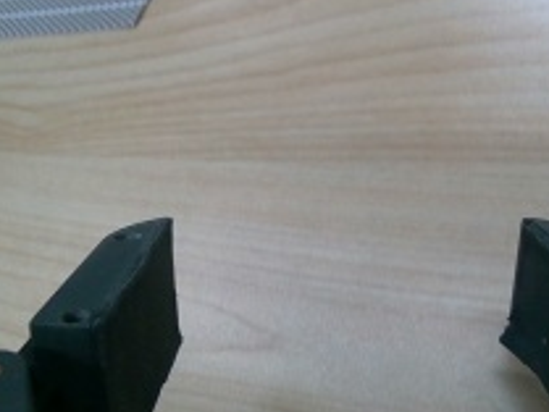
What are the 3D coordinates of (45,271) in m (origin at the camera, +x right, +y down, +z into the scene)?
(-0.063, 0.018, 0.160)

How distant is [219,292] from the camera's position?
13.8 cm

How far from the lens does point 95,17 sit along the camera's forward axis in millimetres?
224

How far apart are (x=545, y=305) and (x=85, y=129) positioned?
152 mm

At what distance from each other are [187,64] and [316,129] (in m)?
0.058

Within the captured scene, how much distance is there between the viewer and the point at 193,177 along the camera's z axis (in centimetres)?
16.2

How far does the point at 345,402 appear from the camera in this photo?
0.375ft

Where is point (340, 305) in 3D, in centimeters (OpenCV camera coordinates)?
(1.5, 2.2, 12.7)

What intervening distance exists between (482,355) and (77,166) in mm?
130

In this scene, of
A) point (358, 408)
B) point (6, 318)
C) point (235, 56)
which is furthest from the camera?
point (235, 56)

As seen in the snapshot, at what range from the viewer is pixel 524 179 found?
0.129 m

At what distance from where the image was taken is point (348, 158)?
5.84 inches

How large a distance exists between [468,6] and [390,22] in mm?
23

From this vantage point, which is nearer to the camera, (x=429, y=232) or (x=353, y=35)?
(x=429, y=232)

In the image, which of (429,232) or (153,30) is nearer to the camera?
(429,232)

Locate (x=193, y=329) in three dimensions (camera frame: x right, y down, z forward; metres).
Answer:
(-0.019, 0.029, 0.135)

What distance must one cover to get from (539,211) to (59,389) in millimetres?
103

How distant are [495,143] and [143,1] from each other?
146mm

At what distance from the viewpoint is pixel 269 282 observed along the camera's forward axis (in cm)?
13.6

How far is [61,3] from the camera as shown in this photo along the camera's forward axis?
23.7 centimetres

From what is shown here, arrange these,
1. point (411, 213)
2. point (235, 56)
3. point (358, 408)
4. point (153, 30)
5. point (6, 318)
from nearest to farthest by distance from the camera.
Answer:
point (358, 408) → point (411, 213) → point (6, 318) → point (235, 56) → point (153, 30)

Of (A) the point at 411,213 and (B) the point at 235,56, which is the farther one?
(B) the point at 235,56

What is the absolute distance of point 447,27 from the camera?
16.3 cm
